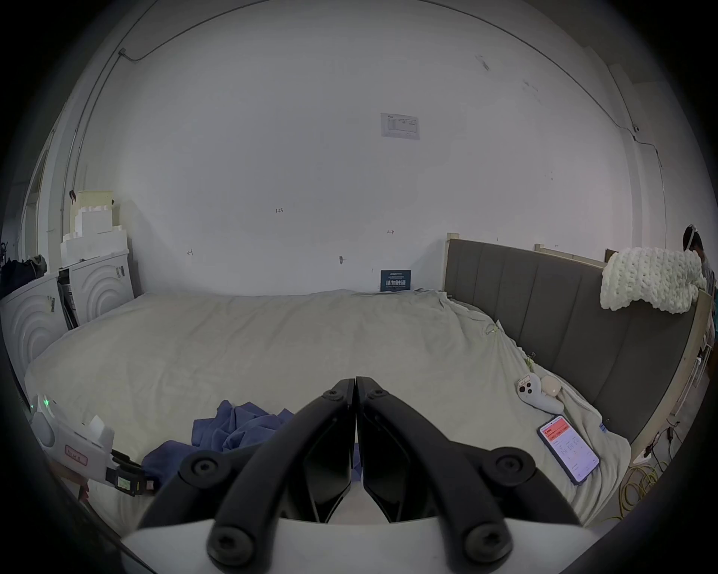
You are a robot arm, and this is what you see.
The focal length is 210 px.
**Question:** Could you tell me how far apart the spot at pixel (422, 144) and the spot at pixel (404, 191) really are? Tell me briefly.
**Answer:** They're about 0.329 m apart.

**Question:** What distance separates the spot at pixel (397, 118) from the spot at pixel (327, 243)? Tell me briefly.
**Answer:** Roughly 0.854 m in a straight line.

**Question:** Give me the range from the camera to the spot at pixel (404, 191). Tell me briefly.
**Answer:** That's 1.093 m.

**Question:** The spot at pixel (480, 424) is how far from the camera? Tell me briefly.
**Answer:** It's about 0.312 m away.

**Question:** Depth to the spot at pixel (397, 118), please. Tell me briefly.
**Answer:** Its depth is about 0.967 m.

